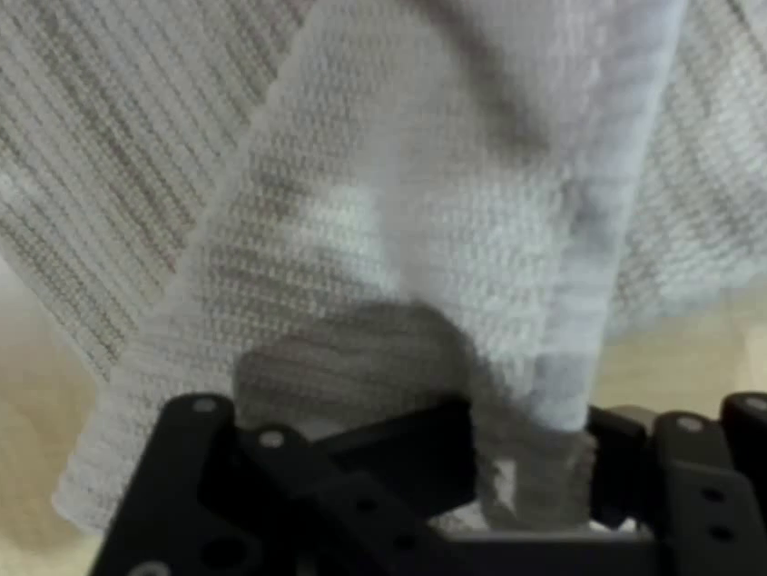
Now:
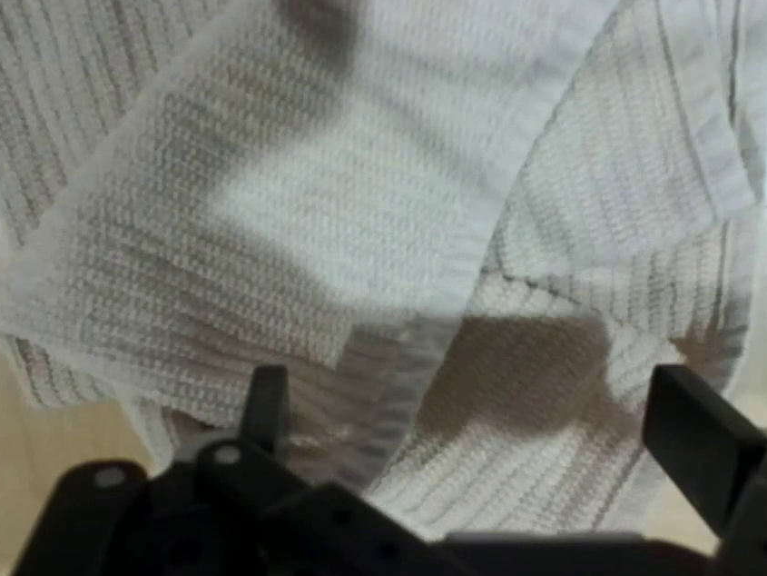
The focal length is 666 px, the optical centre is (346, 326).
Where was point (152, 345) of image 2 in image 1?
moved
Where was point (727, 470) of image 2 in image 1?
on the gripper
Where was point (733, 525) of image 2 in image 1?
on the gripper
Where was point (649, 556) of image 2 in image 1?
on the gripper
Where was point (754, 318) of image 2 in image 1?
moved
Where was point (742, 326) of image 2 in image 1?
moved
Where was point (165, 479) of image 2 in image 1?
on the gripper
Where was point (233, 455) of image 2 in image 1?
on the gripper
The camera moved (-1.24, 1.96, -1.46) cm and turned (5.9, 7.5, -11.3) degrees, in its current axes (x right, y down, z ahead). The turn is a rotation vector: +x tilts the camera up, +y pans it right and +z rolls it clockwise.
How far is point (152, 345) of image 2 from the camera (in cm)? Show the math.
Same point in image 1: it moved, so can't triangulate
Depth ≈ 19.1 cm
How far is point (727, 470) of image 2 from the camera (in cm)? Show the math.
Same point in image 1: it moves with the camera, so can't triangulate
Depth ≈ 12.8 cm
